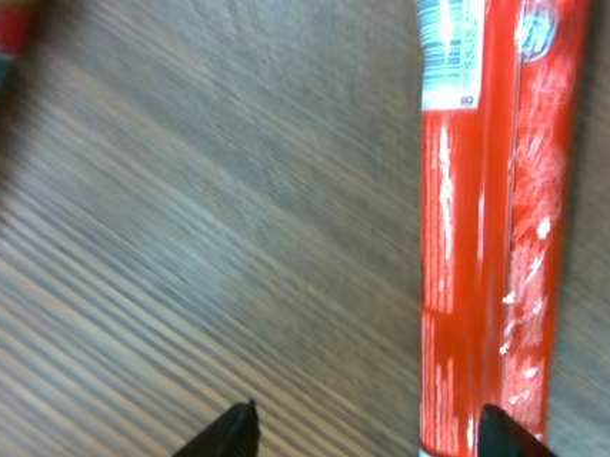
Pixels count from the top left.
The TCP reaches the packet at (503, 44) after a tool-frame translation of 2.5 centimetres right, 7.1 centimetres up and 2.2 centimetres forward.
